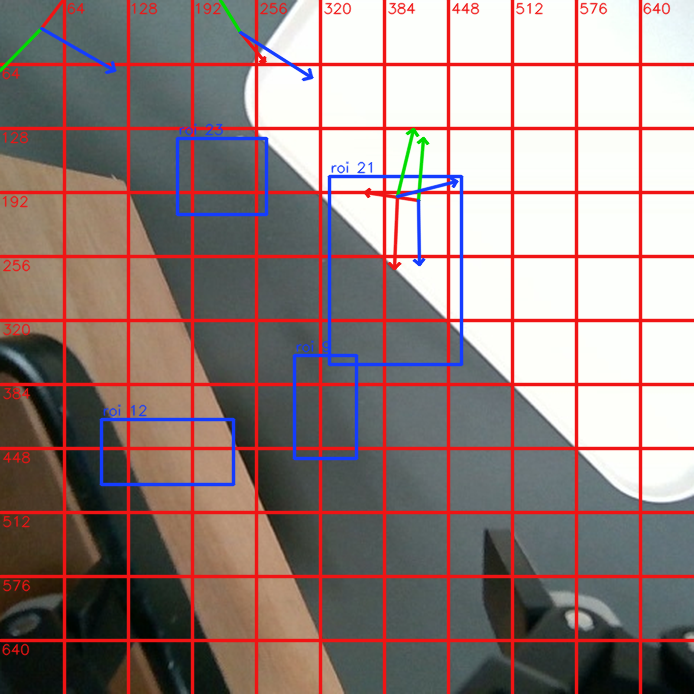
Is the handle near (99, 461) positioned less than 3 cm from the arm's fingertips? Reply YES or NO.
NO
